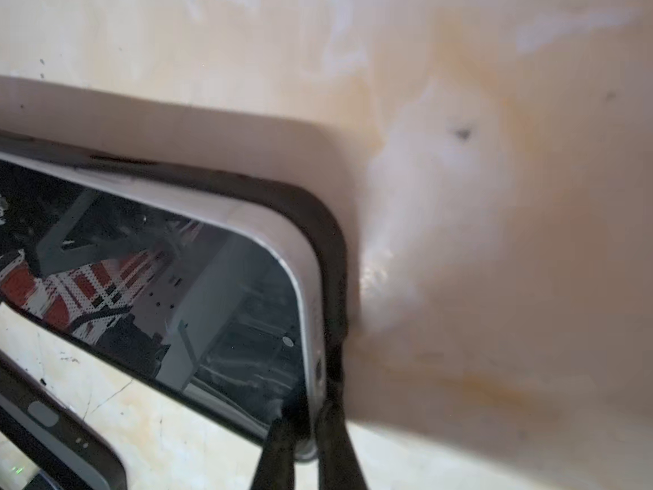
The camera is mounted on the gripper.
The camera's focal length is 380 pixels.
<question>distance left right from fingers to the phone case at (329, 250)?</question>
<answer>Right by 0.5 centimeters.</answer>
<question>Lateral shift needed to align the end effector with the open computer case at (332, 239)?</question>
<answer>Not found.</answer>
